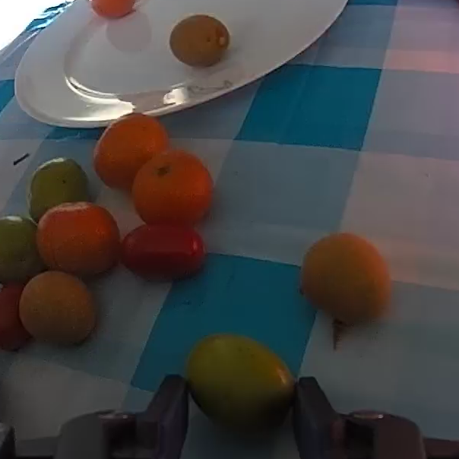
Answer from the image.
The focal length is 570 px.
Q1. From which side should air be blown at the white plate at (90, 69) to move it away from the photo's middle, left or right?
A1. Right

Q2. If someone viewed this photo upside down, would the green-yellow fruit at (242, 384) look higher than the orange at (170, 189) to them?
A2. Yes

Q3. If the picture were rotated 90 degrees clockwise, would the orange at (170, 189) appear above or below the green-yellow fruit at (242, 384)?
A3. Above

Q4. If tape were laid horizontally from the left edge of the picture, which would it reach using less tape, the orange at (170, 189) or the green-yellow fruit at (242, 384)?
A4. The orange

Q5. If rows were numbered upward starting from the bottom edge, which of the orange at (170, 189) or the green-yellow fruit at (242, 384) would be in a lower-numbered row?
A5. The green-yellow fruit

